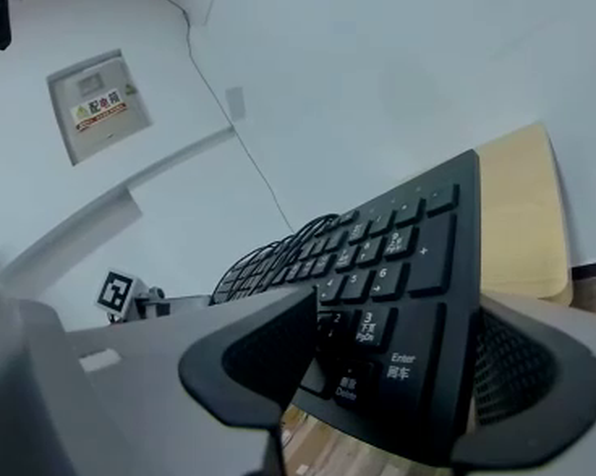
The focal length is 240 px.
[INFO] lens-to-point [318, 146] distance: 28 inches
[INFO] front-most of the keyboard near [407, 266], point [472, 334]: point [472, 334]
[INFO] depth to point [459, 148]: 15 inches
[INFO] depth to point [323, 175]: 32 inches
[INFO] which farther point [378, 350] vs point [259, 57]: point [259, 57]
[INFO] point [266, 229] depth: 47 inches
[INFO] Euclidean distance the keyboard near [407, 266] to point [259, 57]: 28 inches
